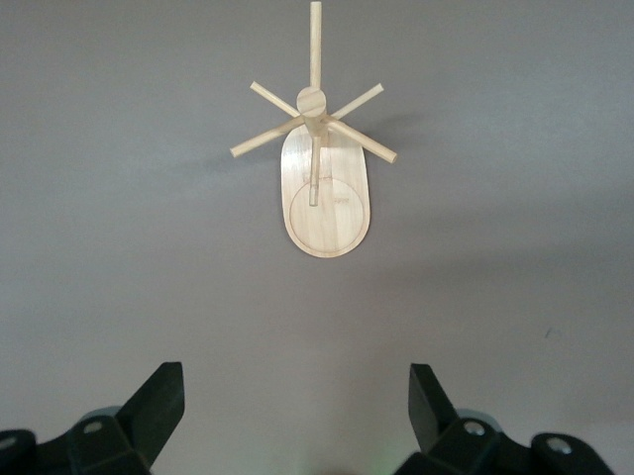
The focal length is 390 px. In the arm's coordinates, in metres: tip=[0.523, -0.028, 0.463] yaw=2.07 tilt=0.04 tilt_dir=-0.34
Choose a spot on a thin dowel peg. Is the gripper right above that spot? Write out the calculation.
Thin dowel peg: at (291, 124)
Spot straight below the gripper: (322, 247)
Error right in the image ≈ -0.022 m
Error up in the image ≈ 0.151 m
Image right, in the arm's axes = (cos(yaw), sin(yaw)) = (cos(2.07), sin(2.07)) = (-0.479, 0.878)
Image up, in the arm's axes = (-sin(yaw), cos(yaw)) = (-0.878, -0.479)
Move = error right × image right + error up × image up = -0.022 × (-0.479, 0.878) + 0.151 × (-0.878, -0.479) = (-0.122, -0.092) m
New position = tip + move = (0.523, -0.028) + (-0.122, -0.092) = (0.401, -0.120) m
Length of the move = √((-0.122)² + (-0.092)²) = 0.153 m
Lined up (within 0.02 m)? 0.153 ≥ 0.02, so no
